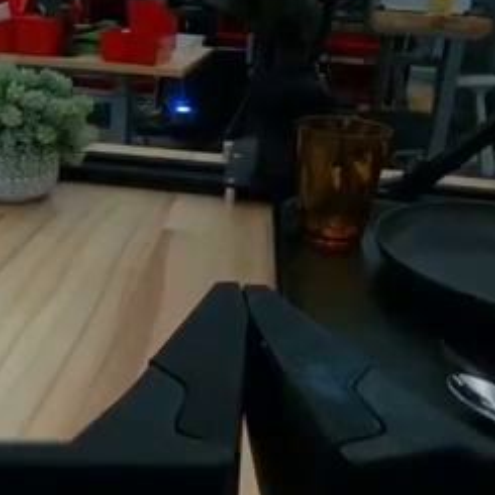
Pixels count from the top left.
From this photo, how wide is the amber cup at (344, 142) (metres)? 0.074 metres.
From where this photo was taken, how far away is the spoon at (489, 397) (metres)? 0.417 metres.
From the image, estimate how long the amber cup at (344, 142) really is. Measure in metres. 0.131 metres.
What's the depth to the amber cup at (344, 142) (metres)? 0.608 metres.
